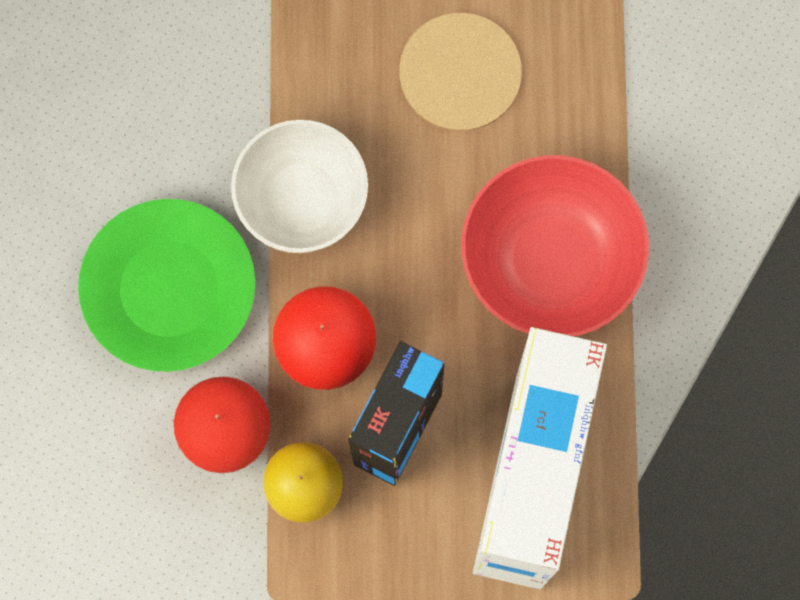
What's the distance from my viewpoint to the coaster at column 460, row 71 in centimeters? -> The camera is 171 centimeters from the coaster at column 460, row 71.
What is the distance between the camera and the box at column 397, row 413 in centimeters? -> The camera is 150 centimeters from the box at column 397, row 413.
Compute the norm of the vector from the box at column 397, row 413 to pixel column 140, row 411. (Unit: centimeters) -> About 26 centimeters apart.
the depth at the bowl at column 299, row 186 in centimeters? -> Around 169 centimeters.
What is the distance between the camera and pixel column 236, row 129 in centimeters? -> Its depth is about 171 centimeters.
